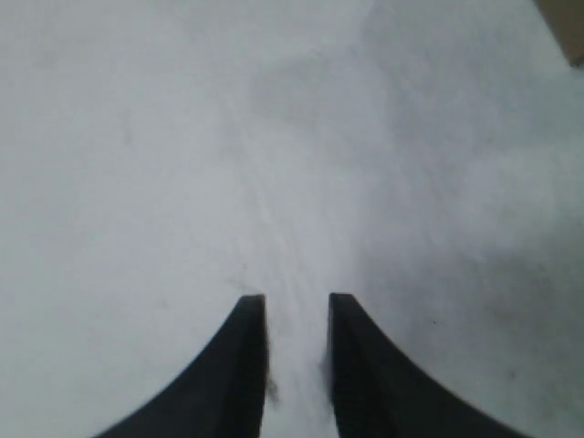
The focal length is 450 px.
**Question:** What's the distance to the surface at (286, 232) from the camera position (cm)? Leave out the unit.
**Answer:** 26.7

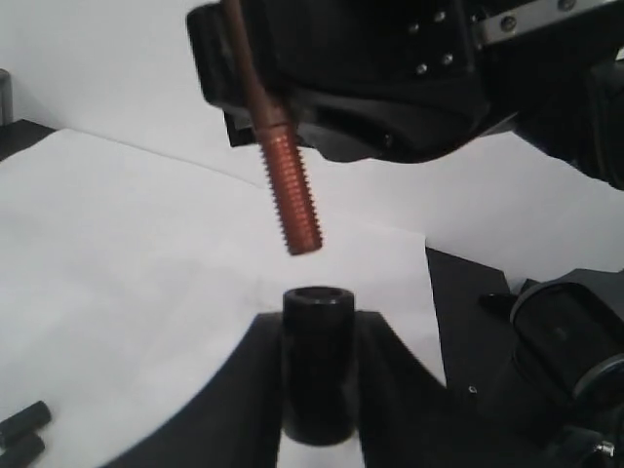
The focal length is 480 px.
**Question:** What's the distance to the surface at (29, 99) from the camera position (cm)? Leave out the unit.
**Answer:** 74.5

